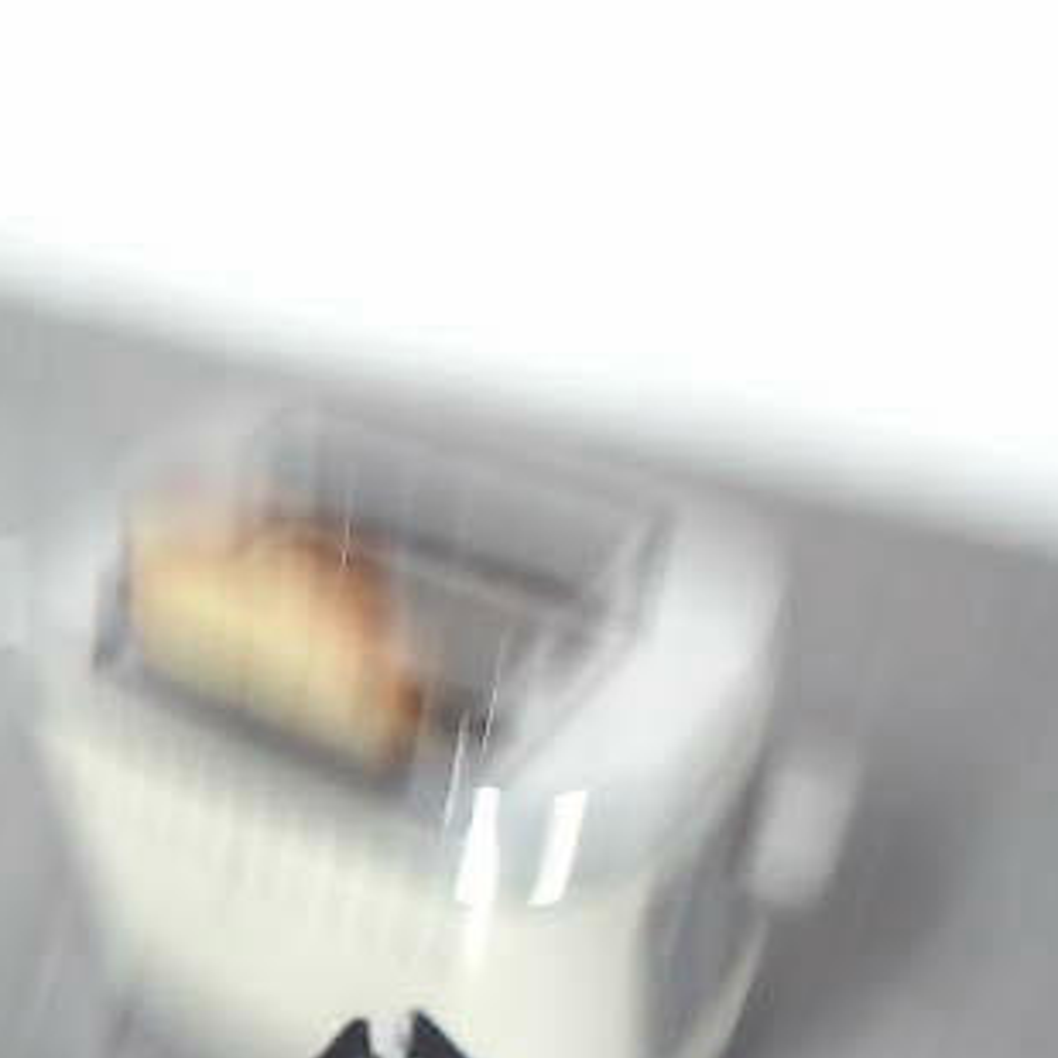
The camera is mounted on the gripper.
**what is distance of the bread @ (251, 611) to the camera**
I'd estimate 48.8 centimeters.

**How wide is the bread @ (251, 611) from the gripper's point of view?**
5.9 centimeters

